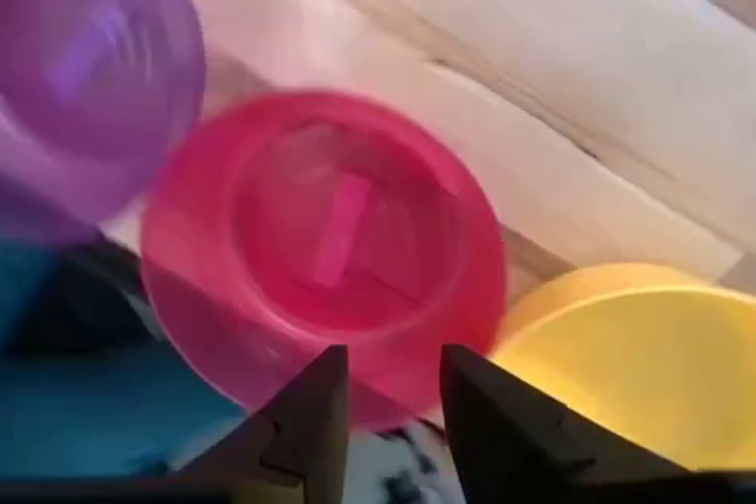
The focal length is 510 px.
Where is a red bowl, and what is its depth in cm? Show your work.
Pixel: (320, 245)
Edges: (141, 224), (504, 287)
Span in pixels = √((504 - 141)² + (287 - 224)²) = 368 px
Physical span ≈ 13.9 cm
Depth = focal length · physical span / span in pixels = 510 · 13.9 / 368 = 19.3 cm
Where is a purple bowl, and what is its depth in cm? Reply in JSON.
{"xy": [35, 101], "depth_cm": 20.6}
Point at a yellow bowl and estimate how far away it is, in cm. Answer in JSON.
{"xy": [676, 370], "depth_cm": 19.8}
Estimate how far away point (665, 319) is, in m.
0.19
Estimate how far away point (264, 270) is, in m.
0.21
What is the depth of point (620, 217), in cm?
19.0
